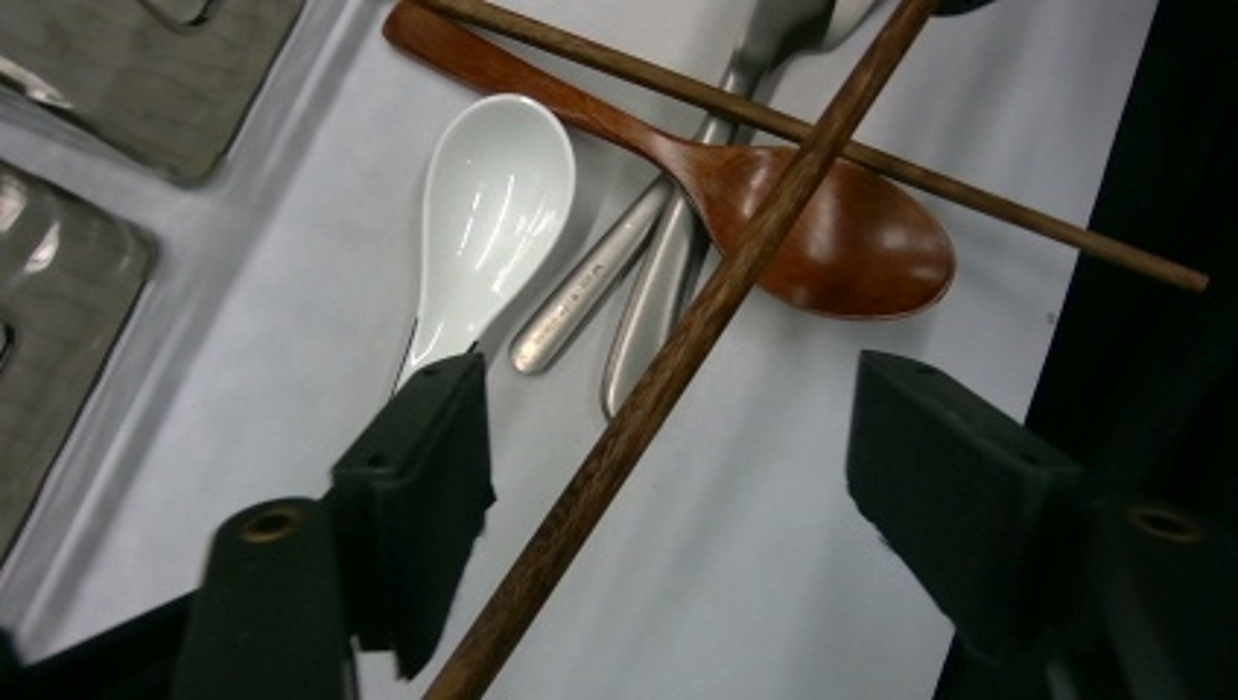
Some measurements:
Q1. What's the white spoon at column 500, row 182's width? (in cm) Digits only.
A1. 3.6

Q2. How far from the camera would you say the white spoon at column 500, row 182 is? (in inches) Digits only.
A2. 7.1

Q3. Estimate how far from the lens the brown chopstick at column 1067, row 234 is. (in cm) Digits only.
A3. 15.5

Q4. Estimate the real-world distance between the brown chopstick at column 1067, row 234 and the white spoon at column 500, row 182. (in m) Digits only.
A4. 0.147

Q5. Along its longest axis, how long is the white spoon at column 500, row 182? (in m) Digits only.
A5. 0.067

